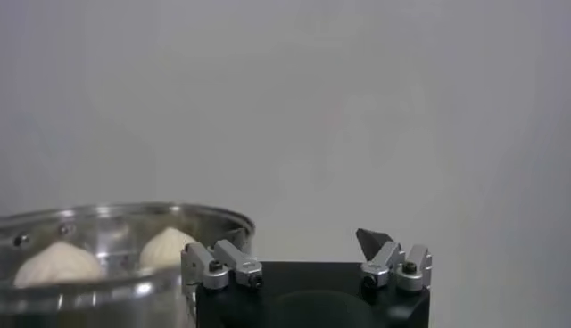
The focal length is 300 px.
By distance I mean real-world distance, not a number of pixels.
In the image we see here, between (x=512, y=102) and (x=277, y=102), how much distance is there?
39.1 centimetres

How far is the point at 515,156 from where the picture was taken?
1.539 ft

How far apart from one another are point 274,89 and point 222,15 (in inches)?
6.69

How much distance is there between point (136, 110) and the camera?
594mm

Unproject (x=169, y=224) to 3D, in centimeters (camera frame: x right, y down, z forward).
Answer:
(-17.3, 8.3, 43.0)

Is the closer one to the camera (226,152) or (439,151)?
(439,151)

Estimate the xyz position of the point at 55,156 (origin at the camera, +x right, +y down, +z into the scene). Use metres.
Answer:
(-0.497, -0.024, 0.626)

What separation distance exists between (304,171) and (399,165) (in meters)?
0.169

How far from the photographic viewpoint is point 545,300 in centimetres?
48.1

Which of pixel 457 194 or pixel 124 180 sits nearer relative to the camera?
pixel 457 194

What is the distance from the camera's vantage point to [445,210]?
49.3 cm

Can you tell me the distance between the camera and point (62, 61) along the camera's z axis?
1.967 feet

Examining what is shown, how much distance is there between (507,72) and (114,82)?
718 mm

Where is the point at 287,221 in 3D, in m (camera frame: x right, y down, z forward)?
(-0.002, 0.104, 0.570)

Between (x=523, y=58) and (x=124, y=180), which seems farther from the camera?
(x=124, y=180)

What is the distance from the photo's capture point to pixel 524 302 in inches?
19.08

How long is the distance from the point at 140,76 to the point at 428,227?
61.0 cm

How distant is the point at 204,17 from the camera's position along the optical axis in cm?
56.1

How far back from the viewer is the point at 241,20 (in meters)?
0.558

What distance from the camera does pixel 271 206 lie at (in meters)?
0.579

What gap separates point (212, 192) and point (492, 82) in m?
0.539
